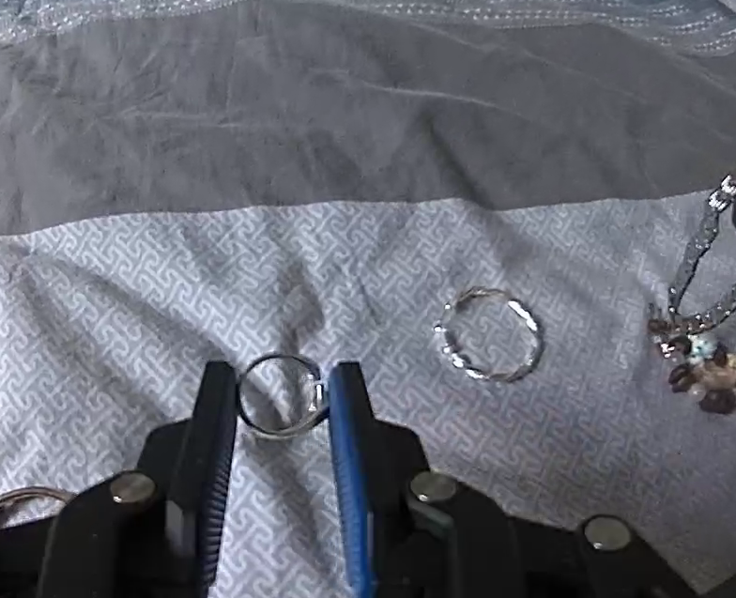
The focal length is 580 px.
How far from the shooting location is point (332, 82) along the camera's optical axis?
0.268 metres

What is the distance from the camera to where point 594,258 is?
0.241 metres

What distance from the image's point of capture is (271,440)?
0.570ft

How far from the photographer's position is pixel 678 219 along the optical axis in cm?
26.3

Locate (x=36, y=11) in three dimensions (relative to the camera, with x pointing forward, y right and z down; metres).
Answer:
(0.282, -0.203, -0.176)

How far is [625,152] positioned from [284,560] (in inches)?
10.10

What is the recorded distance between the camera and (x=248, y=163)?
0.232 metres

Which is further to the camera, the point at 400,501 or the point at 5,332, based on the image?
the point at 5,332

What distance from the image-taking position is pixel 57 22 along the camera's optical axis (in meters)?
0.276

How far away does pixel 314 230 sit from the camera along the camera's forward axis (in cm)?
22.0

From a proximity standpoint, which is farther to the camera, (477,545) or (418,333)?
(418,333)

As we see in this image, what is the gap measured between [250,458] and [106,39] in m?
0.240

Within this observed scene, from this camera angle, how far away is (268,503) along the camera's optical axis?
0.532ft

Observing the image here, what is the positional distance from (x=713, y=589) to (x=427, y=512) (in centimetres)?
17.0

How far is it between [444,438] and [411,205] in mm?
97

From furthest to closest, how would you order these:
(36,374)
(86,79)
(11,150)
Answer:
(86,79)
(11,150)
(36,374)

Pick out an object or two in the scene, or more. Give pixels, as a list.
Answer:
- plain silver ring (279, 394)

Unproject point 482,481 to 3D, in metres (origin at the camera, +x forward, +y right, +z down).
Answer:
(0.180, 0.038, 0.060)
